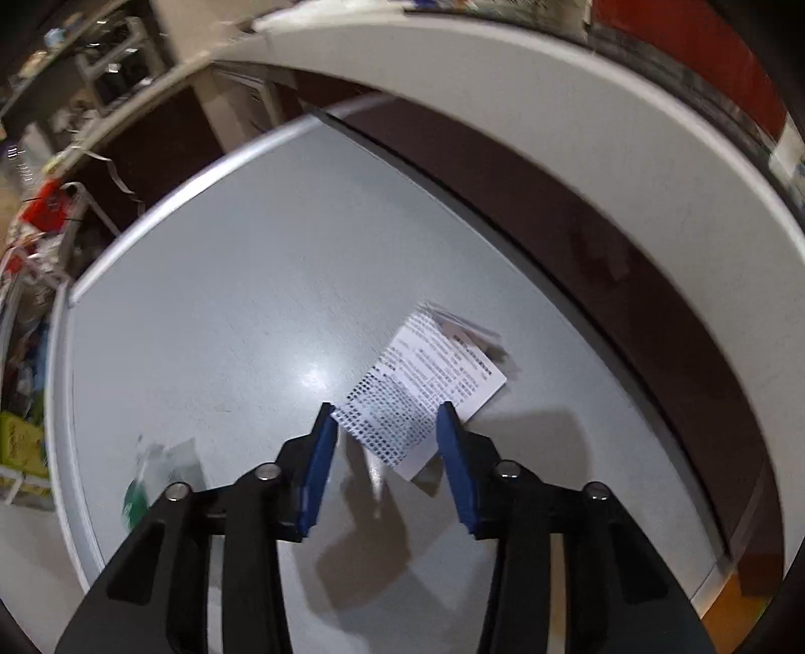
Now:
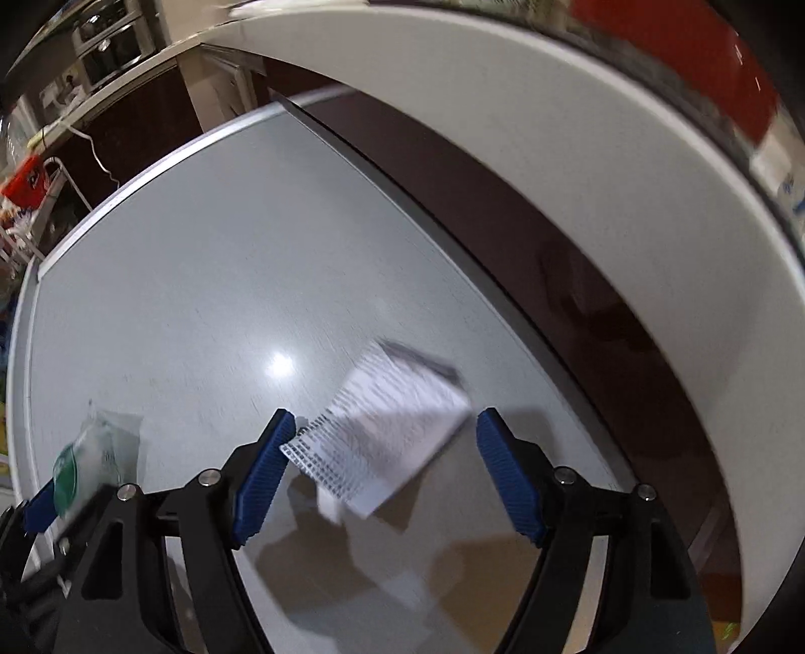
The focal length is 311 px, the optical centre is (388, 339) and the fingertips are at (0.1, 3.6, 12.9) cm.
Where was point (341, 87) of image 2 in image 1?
[378, 95]
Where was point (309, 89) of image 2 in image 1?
[343, 99]
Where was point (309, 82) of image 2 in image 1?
[345, 94]
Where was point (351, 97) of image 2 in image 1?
[389, 106]
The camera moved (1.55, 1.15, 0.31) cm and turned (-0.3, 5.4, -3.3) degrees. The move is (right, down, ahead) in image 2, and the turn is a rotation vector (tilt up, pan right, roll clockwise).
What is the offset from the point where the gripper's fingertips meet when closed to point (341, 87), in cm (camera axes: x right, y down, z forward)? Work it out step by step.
Match in image 1: (378, 95)
Lens distortion: too large to triangulate
Depth ≈ 14.1 cm
Right of the camera ≈ -2.8 cm
Down from the camera ≈ -15.3 cm
From the fingertips = (right, down, depth) - fingertips = (-2.8, -15.3, 14.1) - (0.1, 3.6, 12.9) = (-2.9, -18.9, 1.2) cm
Between the fingers? no
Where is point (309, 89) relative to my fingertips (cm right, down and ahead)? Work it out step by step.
Match in image 1: (343, 99)
Lens distortion: too large to triangulate
Depth ≈ 18.0 cm
Right of the camera ≈ -6.2 cm
Down from the camera ≈ -19.7 cm
From the fingertips = (right, down, depth) - fingertips = (-6.2, -19.7, 18.0) - (0.1, 3.6, 12.9) = (-6.3, -23.3, 5.1) cm
Between the fingers? no
